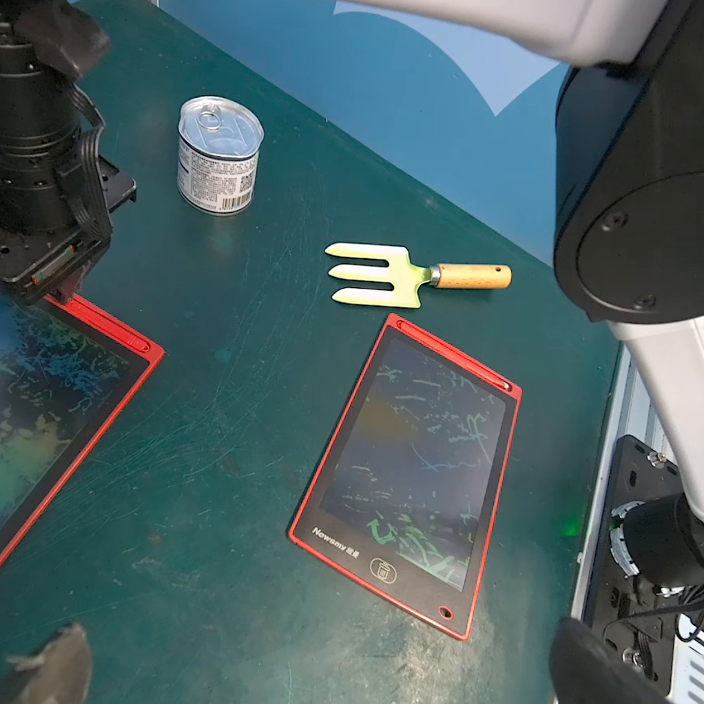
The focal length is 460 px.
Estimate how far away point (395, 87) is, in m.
0.52
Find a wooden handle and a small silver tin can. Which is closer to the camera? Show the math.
Wooden handle: at (474, 277), depth ≈ 46.7 cm
Small silver tin can: at (221, 154), depth ≈ 38.8 cm
Comparison: 38.8 < 46.7
Closer: small silver tin can
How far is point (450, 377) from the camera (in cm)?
42.1
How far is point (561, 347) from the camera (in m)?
0.48
